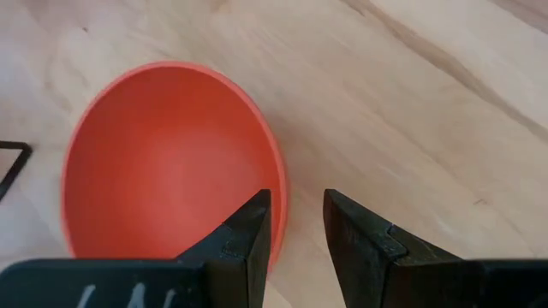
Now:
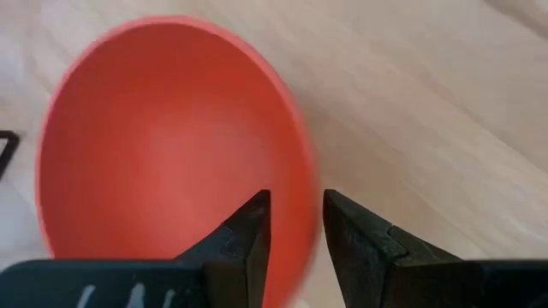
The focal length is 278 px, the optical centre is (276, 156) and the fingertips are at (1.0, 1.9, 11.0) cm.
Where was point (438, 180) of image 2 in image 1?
[385, 190]
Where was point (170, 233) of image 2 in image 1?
[170, 235]
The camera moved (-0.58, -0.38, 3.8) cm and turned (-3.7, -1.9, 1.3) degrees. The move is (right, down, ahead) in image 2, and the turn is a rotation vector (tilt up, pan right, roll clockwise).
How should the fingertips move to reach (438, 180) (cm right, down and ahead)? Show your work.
In image 1: (385, 190)
Lens distortion: small
With the camera's turn undone = (385, 190) rotated by (3.7, 1.9, -1.3) degrees = (396, 170)
Disparity in x = 396 - 438 = -42 px
Pixels from centre = 396 - 276 = 120 px
Depth = (focal length * move right - pixels from centre * move ahead) / disparity = (278 * (-0.58) - 120 * 3.8) / (-42) = (-161.24 - 456) / (-42) = -617.24 / (-42) = 14.7 cm
Right of the camera = (x - centre x) * depth / focal length = (438 - 276) * 14.7 / 278 = 8.6 cm
Down from the camera = (y - centre y) * depth / focal length = (180 - 156) * 14.7 / 278 = 1.3 cm
From the fingertips = (right, down, depth) - fingertips = (8.6, 1.3, 14.7) - (1.0, 1.9, 11.0) = (7.6, -0.6, 3.7) cm
Is that point where the fingertips would close? no
